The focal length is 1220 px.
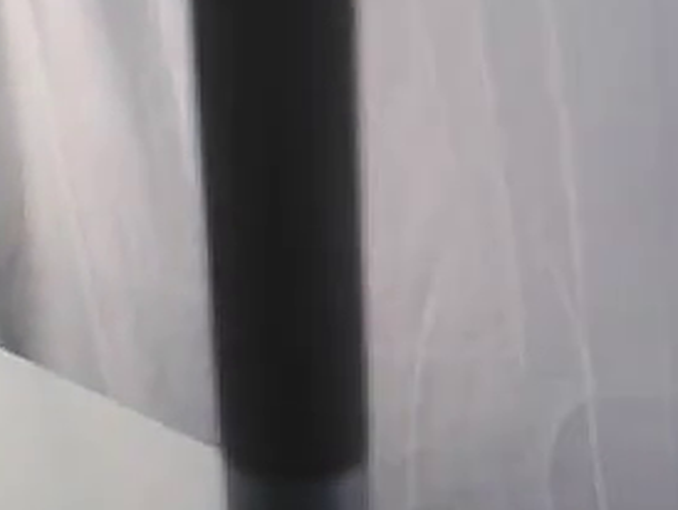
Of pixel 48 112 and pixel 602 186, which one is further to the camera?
pixel 48 112

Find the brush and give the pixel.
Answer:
[270, 142]

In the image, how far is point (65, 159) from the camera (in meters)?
1.116

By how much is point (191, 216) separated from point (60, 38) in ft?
0.732

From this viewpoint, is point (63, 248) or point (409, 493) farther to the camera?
point (63, 248)

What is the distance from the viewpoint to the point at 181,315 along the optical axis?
1012mm

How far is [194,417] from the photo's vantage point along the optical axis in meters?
1.036

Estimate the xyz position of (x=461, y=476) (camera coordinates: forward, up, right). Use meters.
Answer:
(0.763, -0.139, 0.077)

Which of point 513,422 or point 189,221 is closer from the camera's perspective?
point 513,422

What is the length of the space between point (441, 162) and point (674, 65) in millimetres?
172

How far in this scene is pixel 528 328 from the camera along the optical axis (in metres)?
0.682

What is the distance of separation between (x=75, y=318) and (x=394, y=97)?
57.5cm

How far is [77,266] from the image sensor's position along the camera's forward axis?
1.156 metres

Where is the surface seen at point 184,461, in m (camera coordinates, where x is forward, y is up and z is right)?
(0.808, -0.139, -0.104)

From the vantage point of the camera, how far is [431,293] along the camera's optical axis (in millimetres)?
744

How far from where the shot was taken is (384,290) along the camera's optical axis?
0.783m

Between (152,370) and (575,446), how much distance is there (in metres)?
0.508

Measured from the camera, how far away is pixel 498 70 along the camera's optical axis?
65.1 cm
